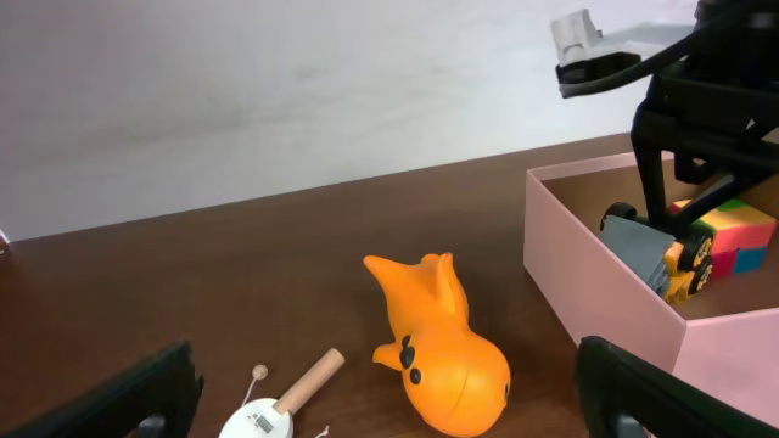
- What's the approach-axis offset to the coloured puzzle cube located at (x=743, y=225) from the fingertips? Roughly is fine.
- 20 centimeters
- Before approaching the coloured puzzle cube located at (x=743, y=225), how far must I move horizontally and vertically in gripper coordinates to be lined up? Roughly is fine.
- 28 centimeters to the right / 7 centimeters down
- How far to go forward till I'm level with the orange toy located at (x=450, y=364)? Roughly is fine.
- 9 centimeters
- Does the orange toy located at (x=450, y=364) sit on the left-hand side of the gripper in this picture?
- no
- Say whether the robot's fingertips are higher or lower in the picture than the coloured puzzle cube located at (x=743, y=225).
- lower
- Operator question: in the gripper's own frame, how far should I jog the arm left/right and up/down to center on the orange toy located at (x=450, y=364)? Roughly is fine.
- 3 centimeters to the right / 10 centimeters down
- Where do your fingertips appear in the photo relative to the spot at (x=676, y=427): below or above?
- above
